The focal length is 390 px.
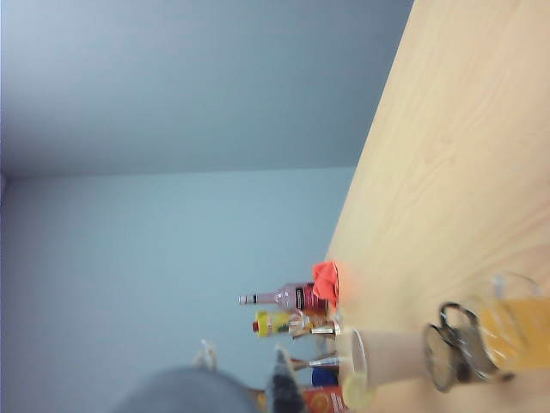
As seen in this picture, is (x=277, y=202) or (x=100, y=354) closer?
(x=100, y=354)

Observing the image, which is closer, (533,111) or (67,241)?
(533,111)

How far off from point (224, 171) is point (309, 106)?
2.802ft

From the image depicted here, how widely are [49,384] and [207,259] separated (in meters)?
1.058

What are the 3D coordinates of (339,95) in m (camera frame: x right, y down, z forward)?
(0.331, -0.603, 2.161)

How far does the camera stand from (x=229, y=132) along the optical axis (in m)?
2.376

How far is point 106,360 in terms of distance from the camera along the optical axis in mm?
2159

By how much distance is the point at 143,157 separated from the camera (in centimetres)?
254.6

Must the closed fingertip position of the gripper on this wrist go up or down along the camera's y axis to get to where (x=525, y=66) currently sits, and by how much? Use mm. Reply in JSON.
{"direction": "up", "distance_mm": 148}

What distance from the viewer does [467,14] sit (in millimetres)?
390

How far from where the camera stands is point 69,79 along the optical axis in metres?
1.958

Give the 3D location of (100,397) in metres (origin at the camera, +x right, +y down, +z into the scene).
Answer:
(-0.943, 1.010, 2.069)

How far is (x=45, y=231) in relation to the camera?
2.537 m

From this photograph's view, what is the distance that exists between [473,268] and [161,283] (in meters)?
2.209

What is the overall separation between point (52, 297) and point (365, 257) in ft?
7.220

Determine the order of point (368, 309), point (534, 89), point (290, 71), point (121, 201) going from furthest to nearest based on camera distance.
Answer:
point (121, 201), point (290, 71), point (368, 309), point (534, 89)

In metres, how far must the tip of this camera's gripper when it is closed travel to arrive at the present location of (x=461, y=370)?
0.331

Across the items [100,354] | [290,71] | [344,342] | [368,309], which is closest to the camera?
[368,309]

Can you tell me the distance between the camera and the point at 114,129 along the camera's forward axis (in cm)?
230.3

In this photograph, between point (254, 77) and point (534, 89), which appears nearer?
point (534, 89)

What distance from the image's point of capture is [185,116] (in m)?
2.233

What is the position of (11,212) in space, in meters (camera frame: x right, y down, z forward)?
(-1.780, 0.051, 2.602)

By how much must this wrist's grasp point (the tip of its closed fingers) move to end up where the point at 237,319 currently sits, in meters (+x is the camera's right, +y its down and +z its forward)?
(-0.238, 0.628, 2.182)

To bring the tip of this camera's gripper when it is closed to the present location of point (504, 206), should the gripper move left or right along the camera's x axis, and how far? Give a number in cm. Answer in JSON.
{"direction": "right", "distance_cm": 20.9}

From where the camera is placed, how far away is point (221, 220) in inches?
102.08

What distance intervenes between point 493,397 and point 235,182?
96.09 inches

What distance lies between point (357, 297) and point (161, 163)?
6.720ft
